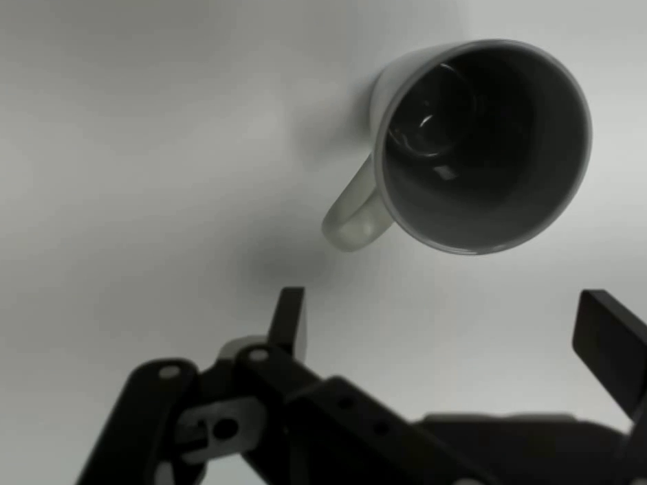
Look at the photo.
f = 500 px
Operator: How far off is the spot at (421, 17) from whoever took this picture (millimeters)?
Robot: 287 mm
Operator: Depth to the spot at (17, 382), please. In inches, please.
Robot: 15.2 in
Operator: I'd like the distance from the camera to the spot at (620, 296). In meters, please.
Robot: 0.360 m
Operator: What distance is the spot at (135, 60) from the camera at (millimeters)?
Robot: 295 mm
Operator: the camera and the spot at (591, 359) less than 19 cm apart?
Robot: yes
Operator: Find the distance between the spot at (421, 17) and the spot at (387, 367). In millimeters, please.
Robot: 244 mm
